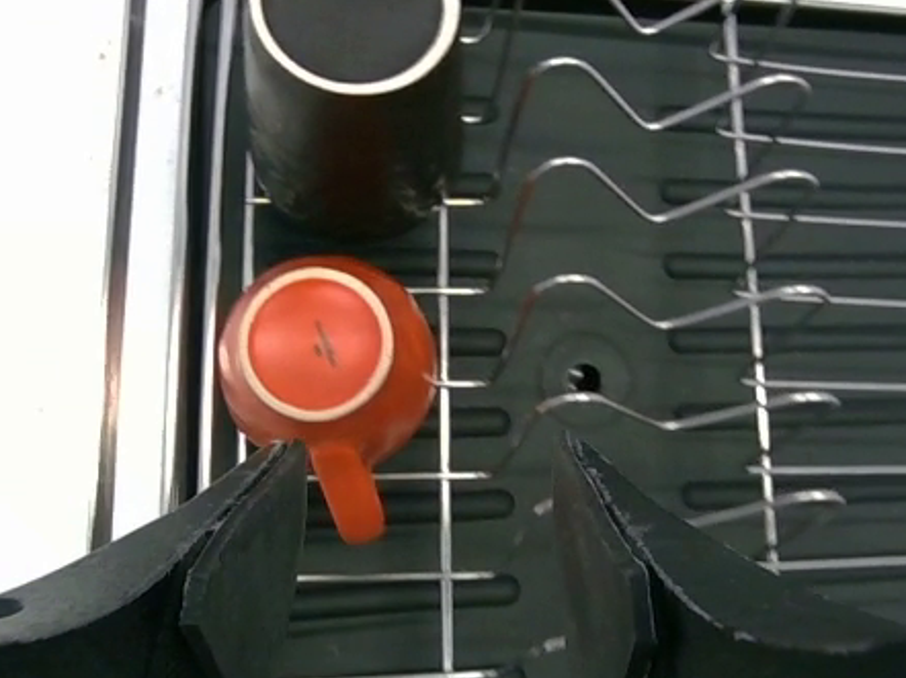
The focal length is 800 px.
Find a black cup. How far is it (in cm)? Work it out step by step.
Position in the image: (355, 5)
Edges: (246, 79), (460, 79)
Size in the image = 460 − 246 = 214 px
Actual size ≈ 5.4 cm
Depth = focal length × actual size / size in the image = 800 × 5.4 / 214 = 20.2 cm
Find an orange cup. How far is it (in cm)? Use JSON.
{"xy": [326, 345], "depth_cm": 19.7}
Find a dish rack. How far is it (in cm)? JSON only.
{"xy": [769, 242], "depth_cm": 31.0}
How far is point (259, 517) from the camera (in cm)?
11.9
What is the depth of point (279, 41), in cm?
18.4
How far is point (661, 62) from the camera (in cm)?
32.1
